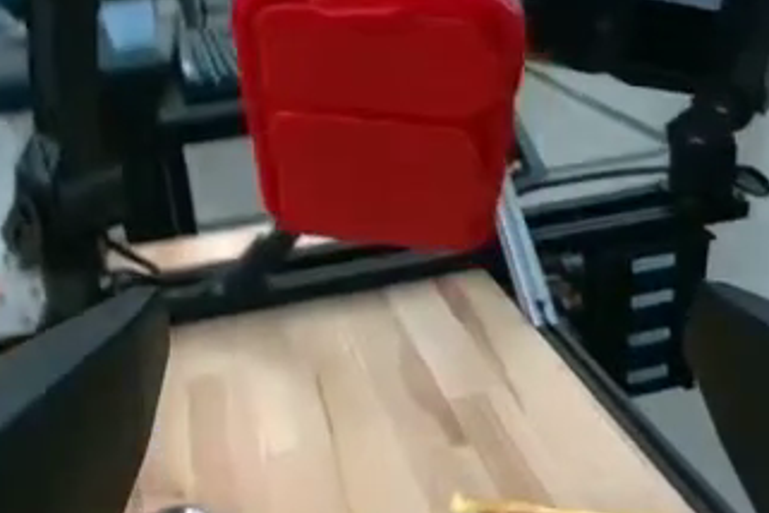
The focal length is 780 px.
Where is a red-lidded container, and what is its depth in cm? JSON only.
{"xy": [377, 15], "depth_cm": 11.9}
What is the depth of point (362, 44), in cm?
12.3
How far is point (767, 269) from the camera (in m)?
2.391
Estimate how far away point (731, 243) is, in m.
2.560
